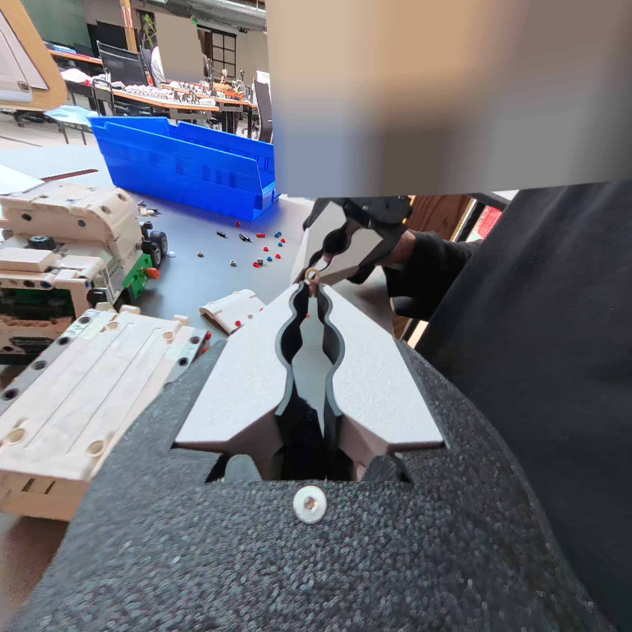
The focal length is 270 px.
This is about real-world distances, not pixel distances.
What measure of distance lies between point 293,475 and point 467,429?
0.432ft

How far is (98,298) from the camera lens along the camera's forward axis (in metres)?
0.175

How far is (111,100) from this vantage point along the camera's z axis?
2319 mm

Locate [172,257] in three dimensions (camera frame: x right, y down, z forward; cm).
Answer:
(-18.6, -7.5, 34.6)

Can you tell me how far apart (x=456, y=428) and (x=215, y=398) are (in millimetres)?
64

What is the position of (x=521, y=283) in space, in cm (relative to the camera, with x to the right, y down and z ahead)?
(17.1, -2.7, 22.8)

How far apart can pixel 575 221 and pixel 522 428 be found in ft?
0.533

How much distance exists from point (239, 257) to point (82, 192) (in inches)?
7.30

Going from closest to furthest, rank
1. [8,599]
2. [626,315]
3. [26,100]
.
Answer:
1. [8,599]
2. [626,315]
3. [26,100]

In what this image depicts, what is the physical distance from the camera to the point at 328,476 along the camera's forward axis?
0.551 ft

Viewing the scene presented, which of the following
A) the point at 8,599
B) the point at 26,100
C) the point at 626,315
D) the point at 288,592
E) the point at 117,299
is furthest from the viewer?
the point at 26,100

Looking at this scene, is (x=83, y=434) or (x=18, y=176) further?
(x=18, y=176)

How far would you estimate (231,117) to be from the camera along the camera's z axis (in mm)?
4337

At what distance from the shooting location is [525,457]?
19.5 cm

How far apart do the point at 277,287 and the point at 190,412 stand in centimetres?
27.8

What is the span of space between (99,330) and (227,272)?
0.201m

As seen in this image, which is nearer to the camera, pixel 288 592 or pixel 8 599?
pixel 288 592

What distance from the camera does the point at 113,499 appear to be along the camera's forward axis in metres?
0.053

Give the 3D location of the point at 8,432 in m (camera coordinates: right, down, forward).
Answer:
(-0.128, 0.048, 0.111)

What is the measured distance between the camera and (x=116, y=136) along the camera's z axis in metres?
0.430

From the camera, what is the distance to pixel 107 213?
0.208 meters

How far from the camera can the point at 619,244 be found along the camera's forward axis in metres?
0.182

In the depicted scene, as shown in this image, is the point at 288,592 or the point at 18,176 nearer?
the point at 288,592
